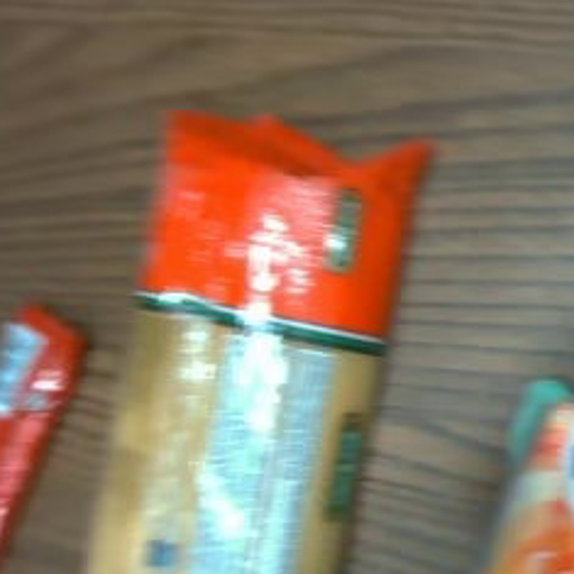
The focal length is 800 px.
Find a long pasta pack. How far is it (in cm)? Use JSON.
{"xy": [284, 218], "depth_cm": 23.0}
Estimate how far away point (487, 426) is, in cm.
24.9
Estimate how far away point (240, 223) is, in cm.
23.2
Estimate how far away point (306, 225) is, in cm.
22.9
